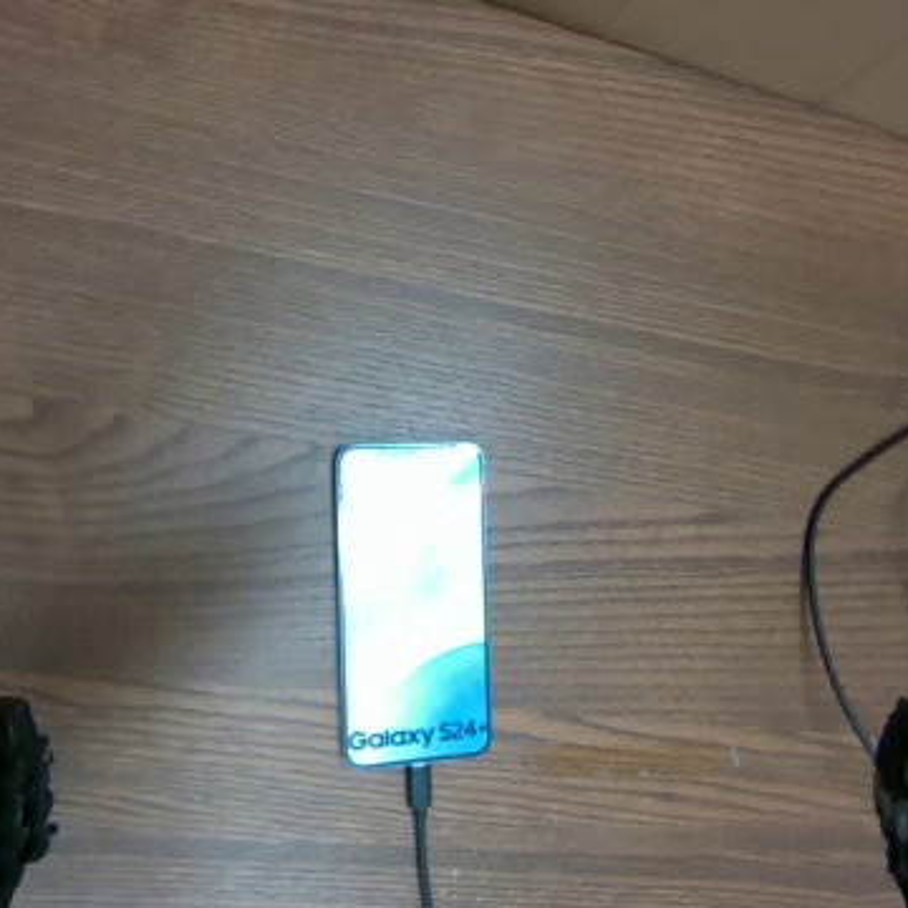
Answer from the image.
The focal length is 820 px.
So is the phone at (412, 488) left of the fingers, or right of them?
left
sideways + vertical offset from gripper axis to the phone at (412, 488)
left by 1.3 centimetres, down by 12.3 centimetres
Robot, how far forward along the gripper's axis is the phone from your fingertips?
approx. 29.1 centimetres
